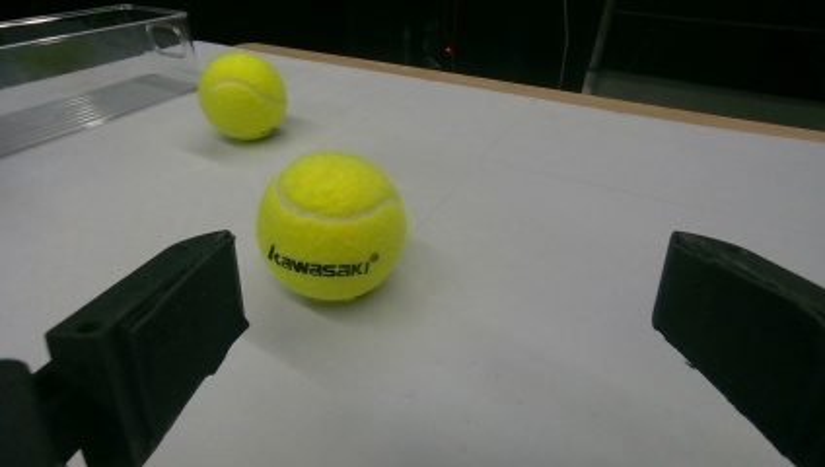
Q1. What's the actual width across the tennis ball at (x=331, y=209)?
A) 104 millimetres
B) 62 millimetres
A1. B)

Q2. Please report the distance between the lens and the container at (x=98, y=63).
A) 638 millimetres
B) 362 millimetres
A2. B)

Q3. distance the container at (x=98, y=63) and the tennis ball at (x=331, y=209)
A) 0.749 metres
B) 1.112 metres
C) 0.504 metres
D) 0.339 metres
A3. D)

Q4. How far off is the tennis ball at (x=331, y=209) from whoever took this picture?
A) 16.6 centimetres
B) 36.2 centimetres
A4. A)

